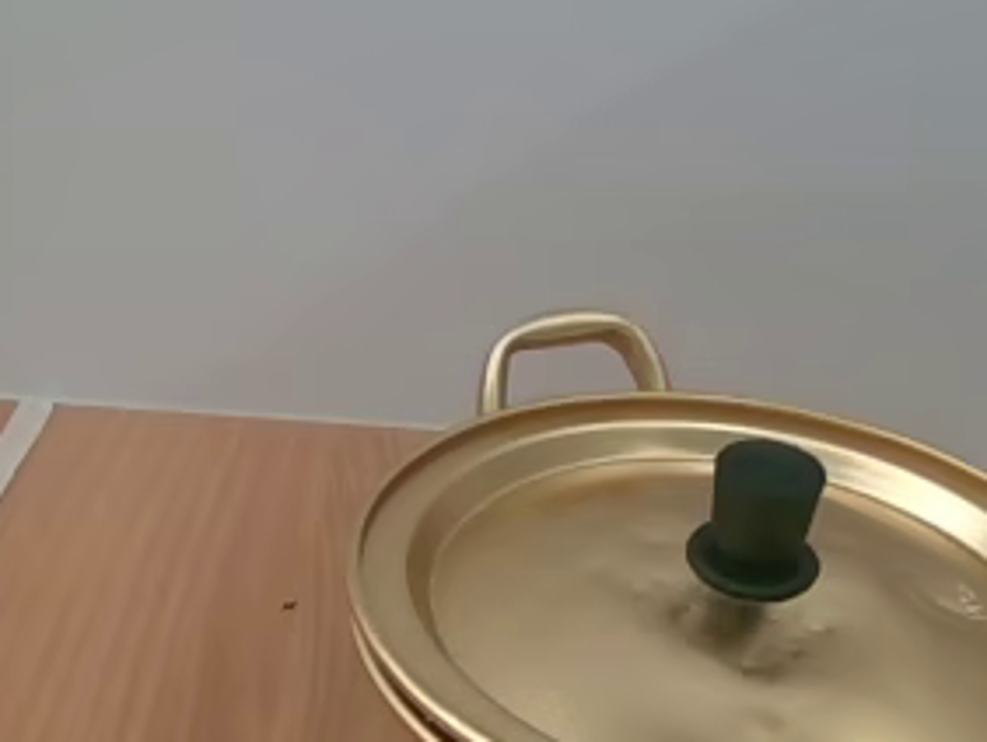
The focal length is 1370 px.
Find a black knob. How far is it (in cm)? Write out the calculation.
Location: (757, 516)
Opposite edges: (748, 603), (762, 439)
Size in the image = sqrt((762 - 748)**2 + (603 - 439)**2) = 165 px
Real size ~ 3.4 cm
Distance from the camera = focal length * real size / size in the image = 1370 * 3.4 / 165 = 28.2 cm
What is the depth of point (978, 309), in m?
0.47
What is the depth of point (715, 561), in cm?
28.2
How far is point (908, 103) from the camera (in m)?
0.43
